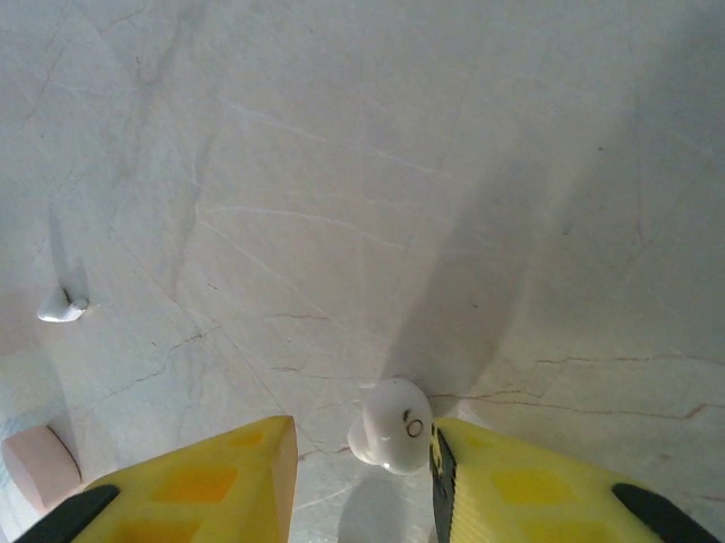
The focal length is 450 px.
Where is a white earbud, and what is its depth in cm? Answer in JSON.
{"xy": [389, 436], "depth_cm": 9.9}
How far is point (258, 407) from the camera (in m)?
0.147
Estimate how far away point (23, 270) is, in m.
0.245
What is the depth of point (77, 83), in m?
0.155
